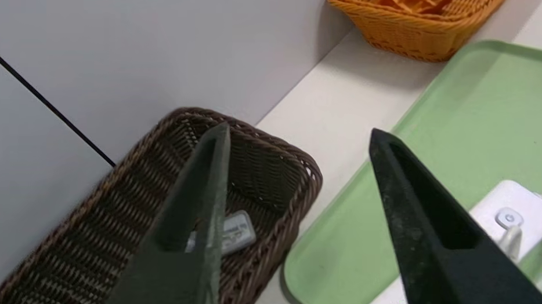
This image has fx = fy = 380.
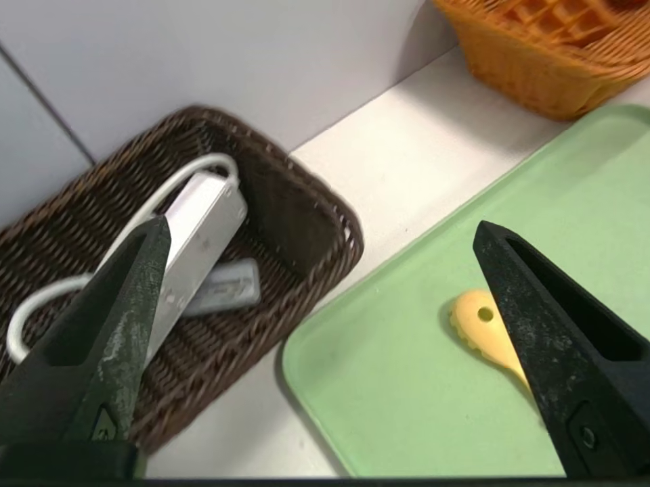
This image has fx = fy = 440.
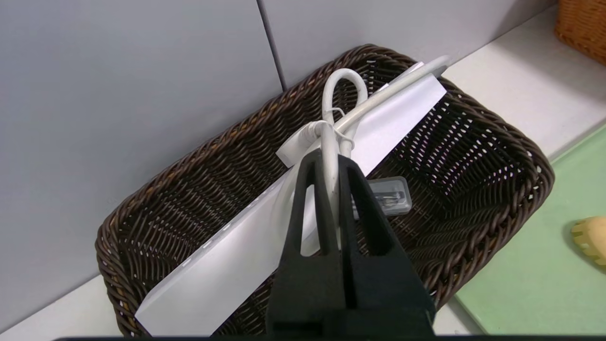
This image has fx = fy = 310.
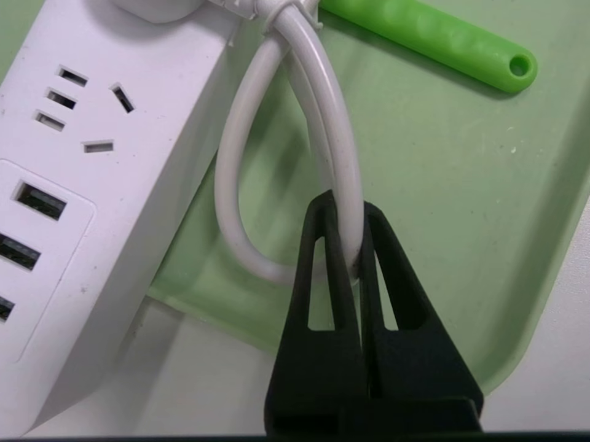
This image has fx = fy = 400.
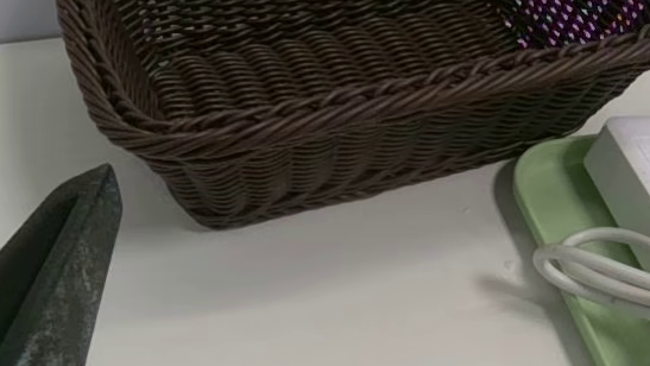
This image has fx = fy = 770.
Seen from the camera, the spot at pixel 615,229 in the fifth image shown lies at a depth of 35.6 cm.
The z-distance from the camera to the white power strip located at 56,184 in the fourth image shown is 10.5 cm.
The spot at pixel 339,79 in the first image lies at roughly 50.5 cm from the camera.
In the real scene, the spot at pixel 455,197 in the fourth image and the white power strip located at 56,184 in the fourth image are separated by 11.6 cm, point to point.
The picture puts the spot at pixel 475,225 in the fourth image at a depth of 12.5 cm.
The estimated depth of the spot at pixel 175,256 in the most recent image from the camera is 37.9 cm.
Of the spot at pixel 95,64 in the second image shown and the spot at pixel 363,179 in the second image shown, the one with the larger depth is the spot at pixel 363,179 in the second image shown.
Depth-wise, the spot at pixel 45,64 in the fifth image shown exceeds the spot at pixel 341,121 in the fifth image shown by 17.5 cm.
